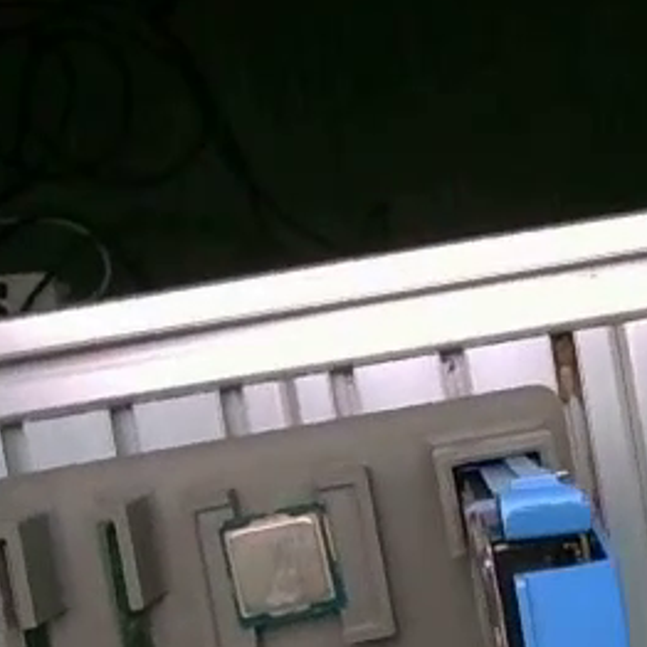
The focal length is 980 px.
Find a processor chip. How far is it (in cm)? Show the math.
Pixel: (277, 554)
Edge pixels: (271, 513), (290, 618)
Apparent span = sqrt((290 - 271)**2 + (618 - 513)**2) = 107 px
Physical span ~ 3.6 cm
Depth = focal length * physical span / apparent span = 980 * 3.6 / 107 = 33.0 cm
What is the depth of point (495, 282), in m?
0.35
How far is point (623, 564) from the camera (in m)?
0.35
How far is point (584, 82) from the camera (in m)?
1.17
